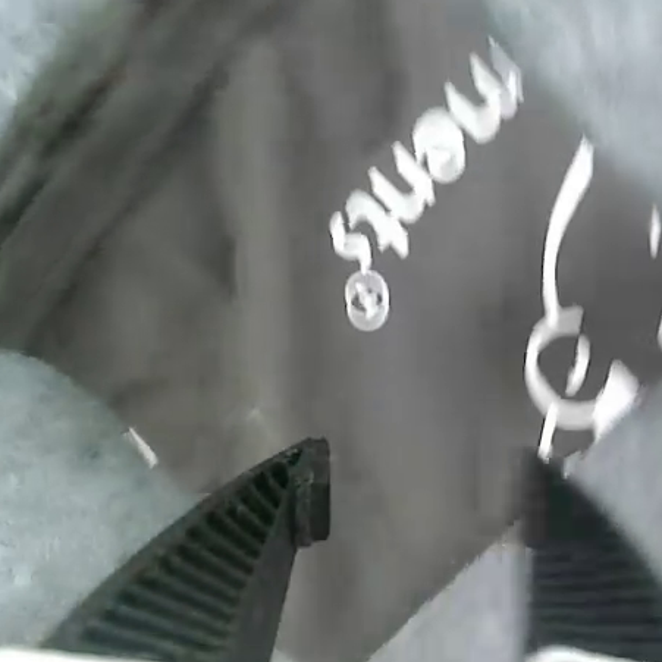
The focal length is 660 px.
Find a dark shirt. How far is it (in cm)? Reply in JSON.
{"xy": [376, 295], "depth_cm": 19.4}
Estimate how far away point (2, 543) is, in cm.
21.5
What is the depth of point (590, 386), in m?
0.198
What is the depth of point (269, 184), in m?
0.189
